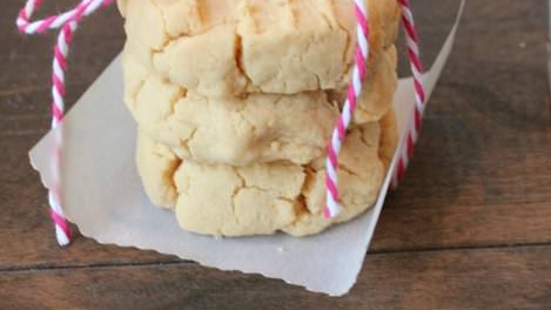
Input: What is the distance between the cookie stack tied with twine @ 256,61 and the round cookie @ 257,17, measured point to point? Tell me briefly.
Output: Around 1.0cm.
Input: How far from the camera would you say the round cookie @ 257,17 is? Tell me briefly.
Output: Its depth is about 34.6cm.
